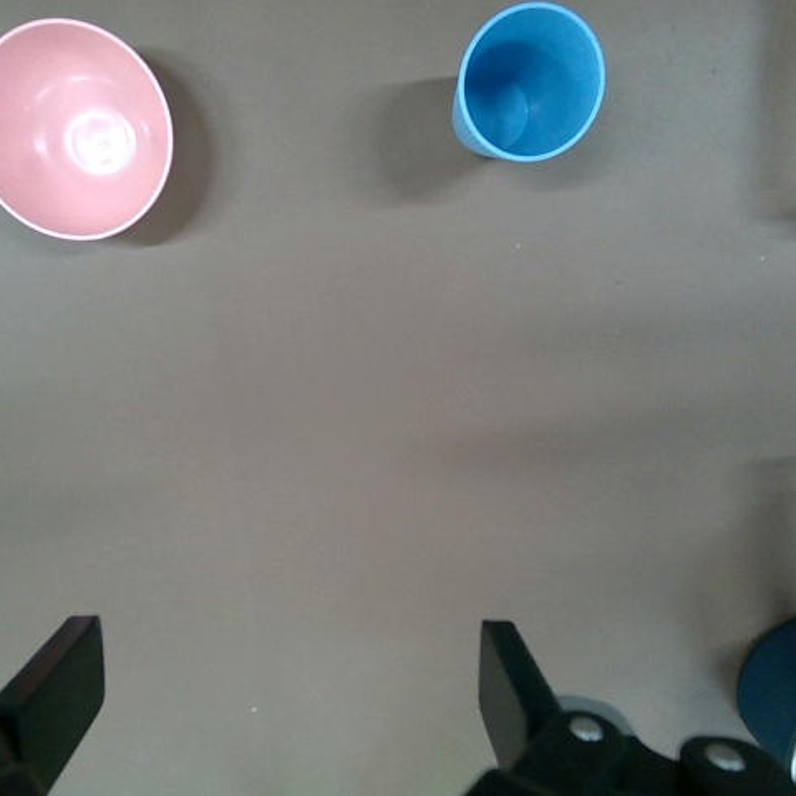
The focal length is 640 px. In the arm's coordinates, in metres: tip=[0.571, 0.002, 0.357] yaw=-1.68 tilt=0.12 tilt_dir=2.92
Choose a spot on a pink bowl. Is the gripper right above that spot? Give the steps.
Pink bowl: at (68, 131)
Going straight down, the gripper lands at: (328, 369)
Offset right in the picture ≈ -0.182 m
Offset up in the picture ≈ 0.178 m
Picture right, in the arm's axes = (cos(yaw), sin(yaw)) = (cos(-1.68), sin(-1.68)) = (-0.109, -0.994)
Picture up, in the arm's axes = (-sin(yaw), cos(yaw)) = (0.994, -0.109)
Move = offset right × picture right + offset up × picture up = -0.182 × (-0.109, -0.994) + 0.178 × (0.994, -0.109) = (0.197, 0.162) m
Goal = tip + move = (0.571, 0.002) + (0.197, 0.162) = (0.768, 0.164) m
Length of the move = √(0.197² + 0.162²) = 0.255 m
Lined up (within 0.02 m)? 0.255 ≥ 0.02, so no
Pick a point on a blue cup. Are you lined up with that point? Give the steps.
Blue cup: at (529, 90)
Going straight down, the gripper lands at: (328, 369)
Offset right in the picture ≈ 0.146 m
Offset up in the picture ≈ 0.201 m
Picture right, in the arm's axes = (cos(yaw), sin(yaw)) = (cos(-1.68), sin(-1.68)) = (-0.109, -0.994)
Picture up, in the arm's axes = (-sin(yaw), cos(yaw)) = (0.994, -0.109)
Move = offset right × picture right + offset up × picture up = 0.146 × (-0.109, -0.994) + 0.201 × (0.994, -0.109) = (0.184, -0.167) m
Goal = tip + move = (0.571, 0.002) + (0.184, -0.167) = (0.755, -0.165) m
Length of the move = √(0.184² + (-0.167)²) = 0.248 m
Lined up (within 0.02 m)? 0.248 ≥ 0.02, so no
